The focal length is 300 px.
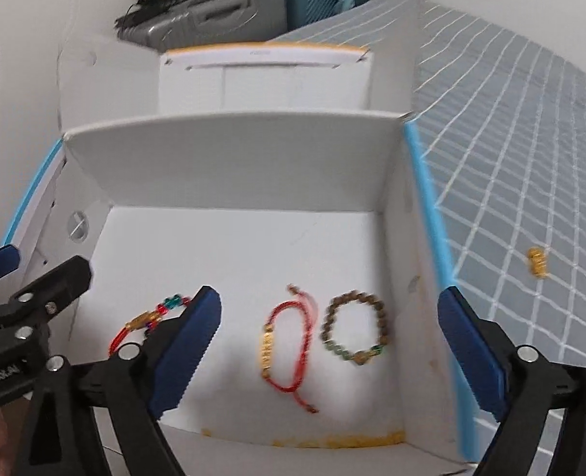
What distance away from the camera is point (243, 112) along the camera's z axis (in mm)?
212

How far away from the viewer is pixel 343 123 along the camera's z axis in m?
0.212

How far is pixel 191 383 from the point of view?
219mm

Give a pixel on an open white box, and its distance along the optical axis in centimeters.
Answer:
[238, 148], 24.2 centimeters

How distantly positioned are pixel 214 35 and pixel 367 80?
446 millimetres

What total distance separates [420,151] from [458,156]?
238mm

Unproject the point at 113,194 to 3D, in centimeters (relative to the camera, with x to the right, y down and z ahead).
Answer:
(-21.6, -4.6, 30.8)

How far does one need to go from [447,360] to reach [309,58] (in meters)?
0.423

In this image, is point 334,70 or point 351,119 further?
point 334,70

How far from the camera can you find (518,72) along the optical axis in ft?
1.751

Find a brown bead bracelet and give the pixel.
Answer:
(353, 326)

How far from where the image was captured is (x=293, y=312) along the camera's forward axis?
0.818 feet

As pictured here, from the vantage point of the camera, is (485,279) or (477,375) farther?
(485,279)

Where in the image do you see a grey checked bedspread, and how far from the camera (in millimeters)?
[566, 148], 376 millimeters

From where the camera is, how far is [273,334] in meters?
0.240

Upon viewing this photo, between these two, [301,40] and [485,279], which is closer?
[485,279]

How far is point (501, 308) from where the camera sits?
22.8 cm

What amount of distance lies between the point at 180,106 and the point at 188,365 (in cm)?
44.5

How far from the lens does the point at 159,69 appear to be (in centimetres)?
40.2

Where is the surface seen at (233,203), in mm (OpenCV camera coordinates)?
(-62, -35, 305)
